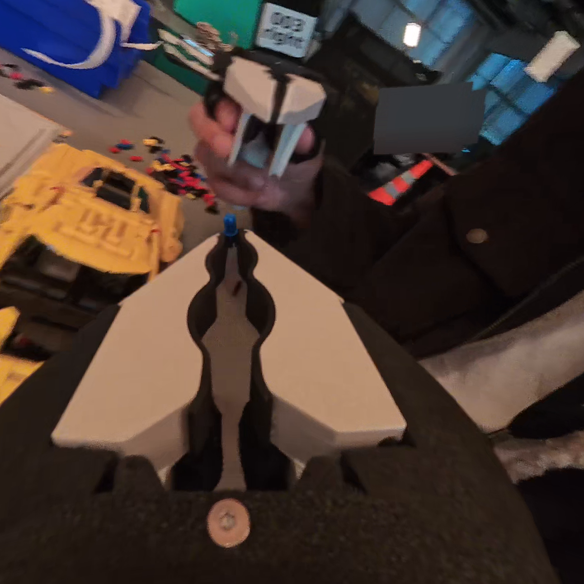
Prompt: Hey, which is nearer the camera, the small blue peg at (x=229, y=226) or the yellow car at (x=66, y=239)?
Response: small blue peg

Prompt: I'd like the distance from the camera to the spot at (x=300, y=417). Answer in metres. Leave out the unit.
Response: 0.070

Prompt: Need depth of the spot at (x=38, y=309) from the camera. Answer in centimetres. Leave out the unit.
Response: 17.1

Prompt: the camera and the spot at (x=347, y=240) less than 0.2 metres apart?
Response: No.

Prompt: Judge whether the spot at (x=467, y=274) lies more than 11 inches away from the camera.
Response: Yes.

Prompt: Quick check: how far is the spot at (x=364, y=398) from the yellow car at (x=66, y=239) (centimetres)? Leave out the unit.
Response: 17.9

